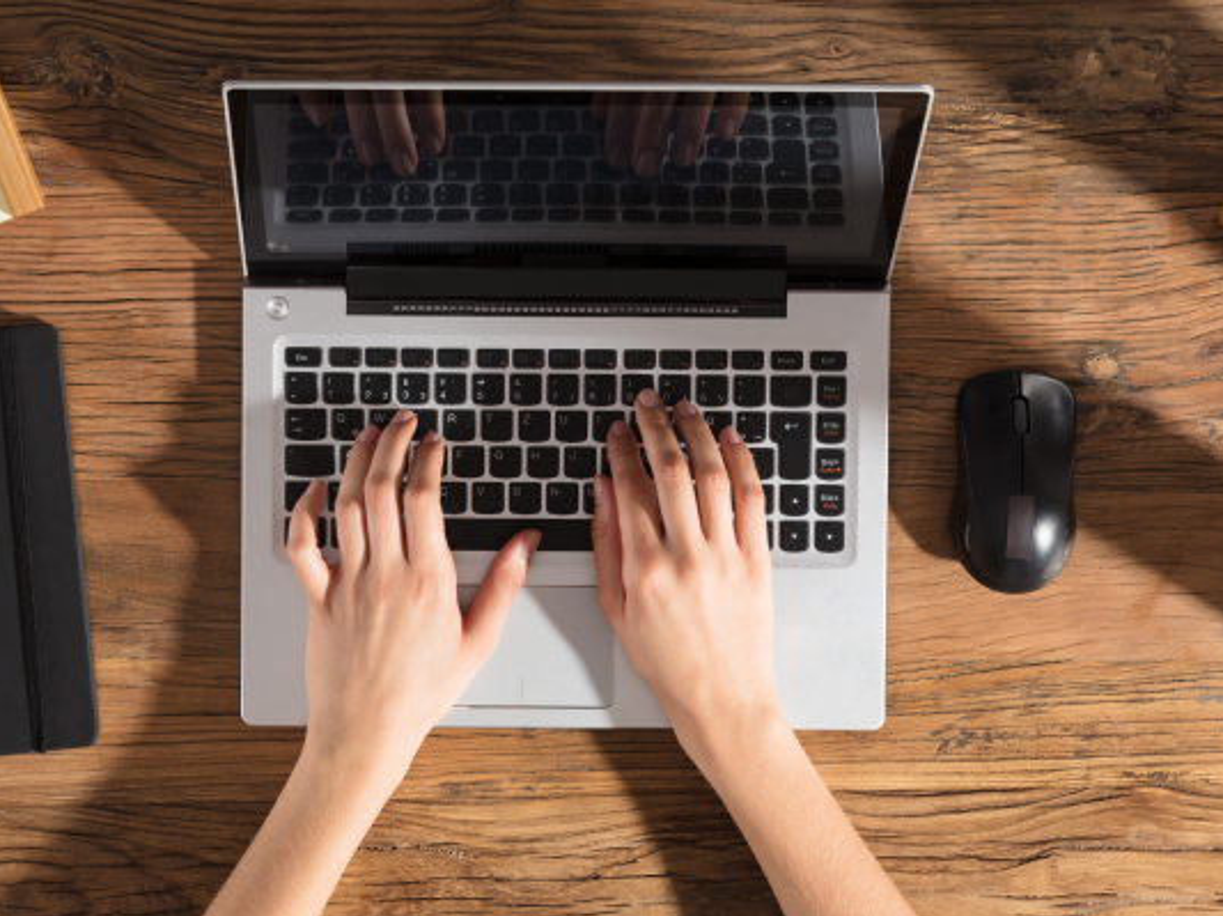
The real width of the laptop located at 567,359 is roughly 32.6 centimetres.
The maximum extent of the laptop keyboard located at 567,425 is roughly 28.2 centimetres.
